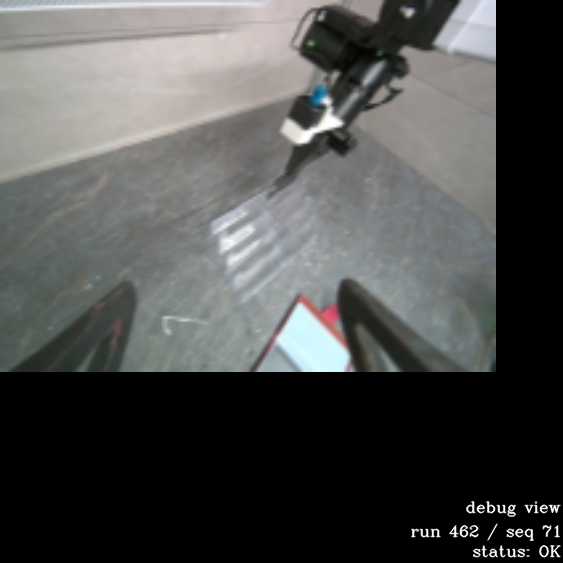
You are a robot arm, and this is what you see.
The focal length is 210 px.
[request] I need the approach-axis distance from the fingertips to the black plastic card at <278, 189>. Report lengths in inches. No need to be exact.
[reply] 10
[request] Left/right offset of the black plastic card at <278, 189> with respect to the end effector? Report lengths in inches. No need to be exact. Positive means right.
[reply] +3
